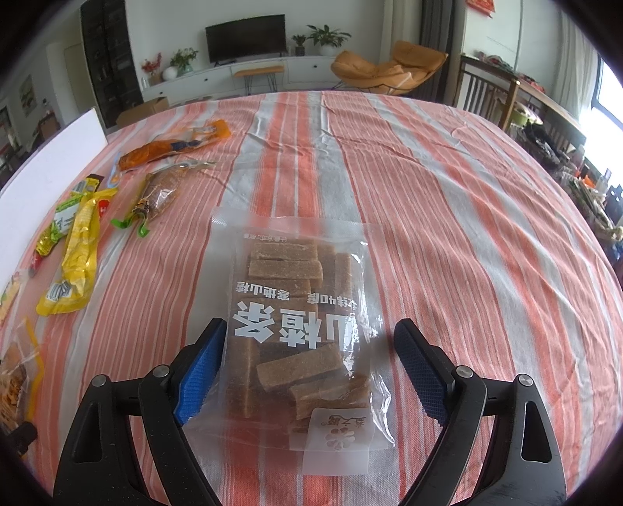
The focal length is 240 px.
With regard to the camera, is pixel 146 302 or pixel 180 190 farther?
pixel 180 190

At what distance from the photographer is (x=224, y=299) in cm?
13.3

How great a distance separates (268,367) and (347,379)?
0.035 m

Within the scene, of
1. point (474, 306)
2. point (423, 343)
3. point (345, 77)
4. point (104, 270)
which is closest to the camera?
point (423, 343)

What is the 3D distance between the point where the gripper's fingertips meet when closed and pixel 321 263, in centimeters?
3.4

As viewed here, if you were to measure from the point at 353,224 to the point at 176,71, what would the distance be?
125.18 inches

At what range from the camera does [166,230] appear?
17.1 cm

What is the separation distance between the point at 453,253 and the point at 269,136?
0.778 ft

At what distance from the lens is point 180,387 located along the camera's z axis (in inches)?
2.45

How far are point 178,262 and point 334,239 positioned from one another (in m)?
0.109

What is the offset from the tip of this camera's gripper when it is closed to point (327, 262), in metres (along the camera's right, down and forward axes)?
(0.010, -0.034, 0.003)

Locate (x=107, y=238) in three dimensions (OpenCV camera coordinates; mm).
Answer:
(-192, -19, 171)

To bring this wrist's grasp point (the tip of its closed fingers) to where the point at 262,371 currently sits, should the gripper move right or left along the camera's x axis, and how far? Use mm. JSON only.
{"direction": "left", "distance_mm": 21}

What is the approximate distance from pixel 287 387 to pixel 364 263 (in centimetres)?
8.7

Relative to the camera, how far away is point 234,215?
0.580 feet

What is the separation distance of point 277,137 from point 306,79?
2.486 meters

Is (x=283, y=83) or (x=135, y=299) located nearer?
(x=135, y=299)

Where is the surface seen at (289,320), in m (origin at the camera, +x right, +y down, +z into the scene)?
(-0.008, 0.029, 0.107)

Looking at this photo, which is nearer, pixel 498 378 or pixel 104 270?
pixel 498 378

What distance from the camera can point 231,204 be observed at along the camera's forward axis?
185mm

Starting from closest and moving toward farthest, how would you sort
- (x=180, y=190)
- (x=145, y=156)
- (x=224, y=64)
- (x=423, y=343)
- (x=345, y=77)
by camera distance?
(x=423, y=343) < (x=180, y=190) < (x=145, y=156) < (x=345, y=77) < (x=224, y=64)

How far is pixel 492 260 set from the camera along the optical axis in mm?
143

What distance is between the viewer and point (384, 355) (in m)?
0.111

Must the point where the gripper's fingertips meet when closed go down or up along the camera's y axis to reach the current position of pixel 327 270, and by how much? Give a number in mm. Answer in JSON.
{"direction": "up", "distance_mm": 30}

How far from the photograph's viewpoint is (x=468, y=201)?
18.5 centimetres

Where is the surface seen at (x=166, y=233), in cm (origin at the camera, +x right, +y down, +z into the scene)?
(-11.4, -2.0, 16.9)

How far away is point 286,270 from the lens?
0.411ft
